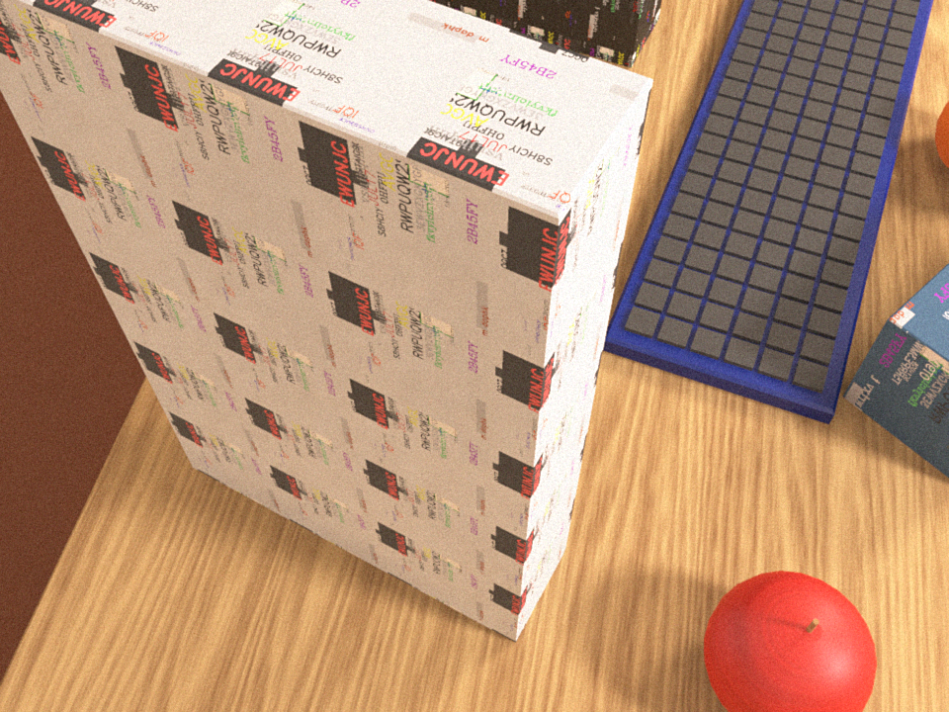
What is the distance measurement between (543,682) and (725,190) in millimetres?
321

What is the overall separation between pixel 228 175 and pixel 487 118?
0.275 ft

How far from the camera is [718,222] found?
59.7 cm

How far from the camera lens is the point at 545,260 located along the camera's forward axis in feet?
0.78

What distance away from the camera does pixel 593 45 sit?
27.54 inches

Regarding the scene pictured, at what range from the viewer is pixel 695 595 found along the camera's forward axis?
1.587 feet

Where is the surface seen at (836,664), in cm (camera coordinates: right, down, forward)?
(14.7, 12.5, 40.1)

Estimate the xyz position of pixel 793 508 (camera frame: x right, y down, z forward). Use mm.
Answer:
(165, 79, 510)

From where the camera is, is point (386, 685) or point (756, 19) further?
point (756, 19)

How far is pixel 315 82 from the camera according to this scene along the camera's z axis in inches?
9.74

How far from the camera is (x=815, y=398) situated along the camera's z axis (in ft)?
1.74

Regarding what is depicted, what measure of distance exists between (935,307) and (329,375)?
0.32 metres

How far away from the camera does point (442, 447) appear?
0.35m

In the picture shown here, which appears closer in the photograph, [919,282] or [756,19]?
[919,282]

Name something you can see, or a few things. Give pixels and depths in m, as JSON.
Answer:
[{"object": "keyboard", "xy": [776, 204], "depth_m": 0.605}]

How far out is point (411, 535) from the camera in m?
0.43

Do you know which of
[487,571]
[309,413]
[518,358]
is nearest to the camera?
[518,358]

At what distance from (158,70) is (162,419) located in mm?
314
